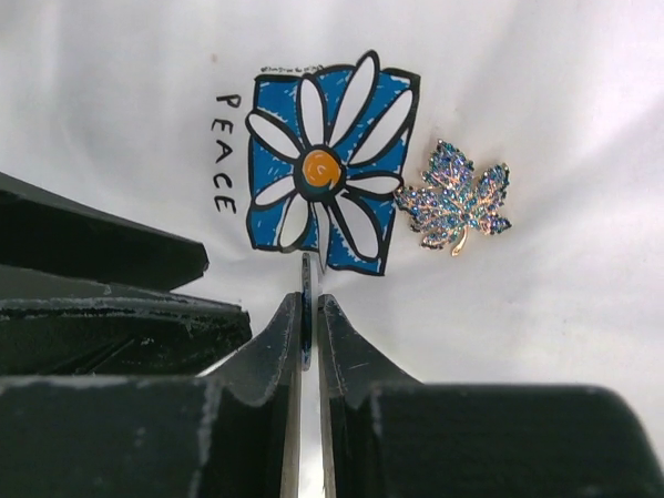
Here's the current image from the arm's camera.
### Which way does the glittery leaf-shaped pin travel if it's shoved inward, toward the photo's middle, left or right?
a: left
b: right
a: left

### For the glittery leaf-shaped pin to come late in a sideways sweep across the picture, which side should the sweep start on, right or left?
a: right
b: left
b: left

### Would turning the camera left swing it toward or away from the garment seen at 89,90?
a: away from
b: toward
b: toward

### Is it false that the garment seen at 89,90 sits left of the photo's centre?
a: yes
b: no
b: no

